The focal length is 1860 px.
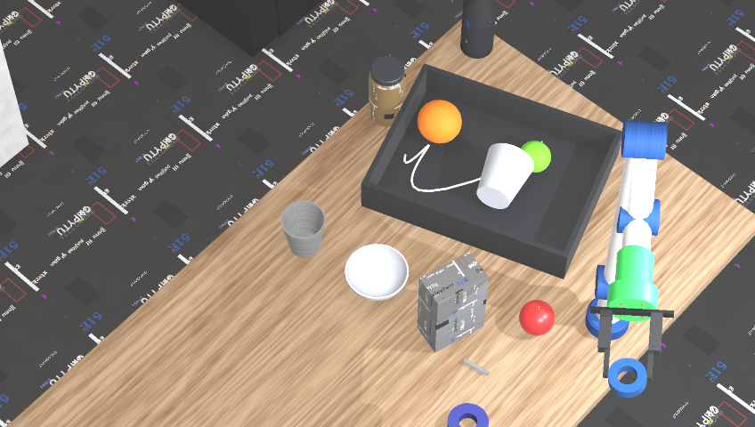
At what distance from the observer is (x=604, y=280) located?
3.169m

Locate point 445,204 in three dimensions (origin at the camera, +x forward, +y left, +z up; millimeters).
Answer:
(3446, -126, 17)

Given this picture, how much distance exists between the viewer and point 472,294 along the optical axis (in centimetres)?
318.1

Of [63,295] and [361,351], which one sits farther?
[63,295]

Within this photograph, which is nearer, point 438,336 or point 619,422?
point 438,336

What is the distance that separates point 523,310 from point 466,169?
348 millimetres

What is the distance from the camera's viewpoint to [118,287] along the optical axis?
4.408 metres

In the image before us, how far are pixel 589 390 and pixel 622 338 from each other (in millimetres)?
122

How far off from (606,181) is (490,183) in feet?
0.806

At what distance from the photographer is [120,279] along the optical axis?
4420mm

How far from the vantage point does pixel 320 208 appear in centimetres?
334.2

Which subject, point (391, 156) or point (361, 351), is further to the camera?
point (391, 156)

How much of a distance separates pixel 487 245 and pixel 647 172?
1.783 ft

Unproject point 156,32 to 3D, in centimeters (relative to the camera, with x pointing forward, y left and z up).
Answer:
(482.4, 57.5, 47.1)

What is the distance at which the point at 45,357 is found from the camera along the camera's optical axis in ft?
14.130

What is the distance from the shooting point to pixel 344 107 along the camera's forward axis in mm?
4696

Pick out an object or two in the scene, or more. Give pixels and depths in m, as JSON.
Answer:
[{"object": "cup", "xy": [503, 174], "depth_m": 3.382}]

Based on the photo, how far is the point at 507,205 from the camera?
339.9 centimetres
